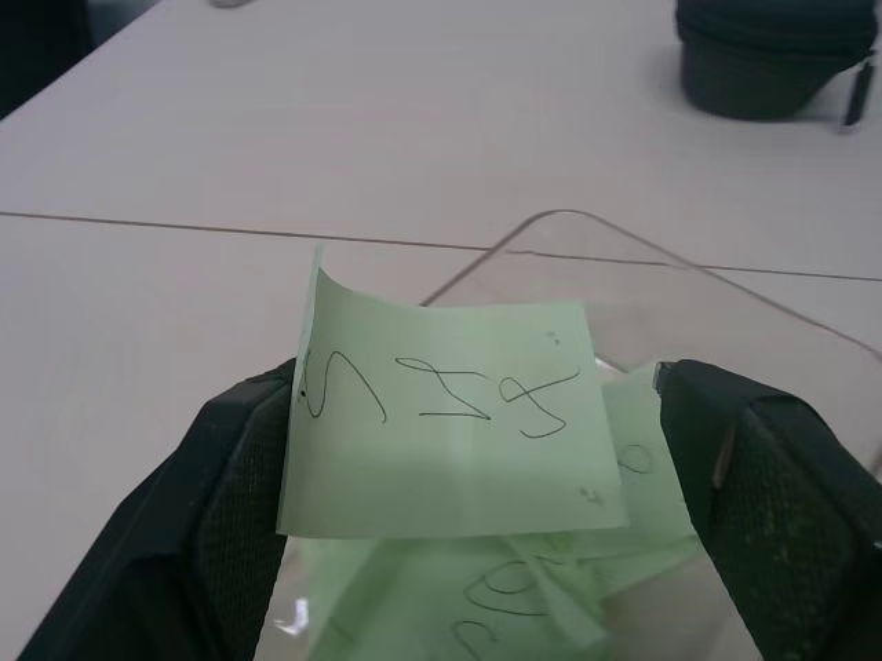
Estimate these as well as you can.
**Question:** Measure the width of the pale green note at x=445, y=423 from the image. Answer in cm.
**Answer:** 5.8

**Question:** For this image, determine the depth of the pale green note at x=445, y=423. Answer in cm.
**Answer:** 10.0

